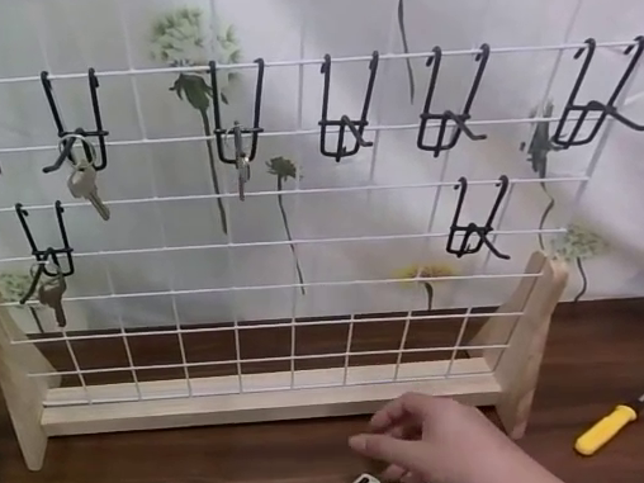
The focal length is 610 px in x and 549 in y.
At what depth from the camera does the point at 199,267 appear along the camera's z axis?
63.7 centimetres

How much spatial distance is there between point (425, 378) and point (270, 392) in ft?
0.497

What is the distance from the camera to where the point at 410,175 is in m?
0.564

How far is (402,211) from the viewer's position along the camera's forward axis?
1.940 feet

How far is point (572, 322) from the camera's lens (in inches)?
29.39

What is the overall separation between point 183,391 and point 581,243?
46.3cm

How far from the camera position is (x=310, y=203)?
0.581 meters

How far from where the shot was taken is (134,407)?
54.6 centimetres

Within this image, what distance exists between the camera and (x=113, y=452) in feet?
1.741

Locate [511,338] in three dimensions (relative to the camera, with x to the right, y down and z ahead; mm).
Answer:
(170, 99, 583)

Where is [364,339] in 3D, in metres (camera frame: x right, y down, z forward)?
(0.046, 0.119, 0.667)

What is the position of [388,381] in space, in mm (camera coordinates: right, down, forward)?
(64, 150, 591)

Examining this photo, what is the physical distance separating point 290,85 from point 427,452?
32.5 centimetres

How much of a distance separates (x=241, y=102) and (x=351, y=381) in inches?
11.93

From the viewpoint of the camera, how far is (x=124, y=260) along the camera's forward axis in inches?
24.07

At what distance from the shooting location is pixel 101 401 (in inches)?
21.41

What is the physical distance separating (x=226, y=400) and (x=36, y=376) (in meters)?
0.180
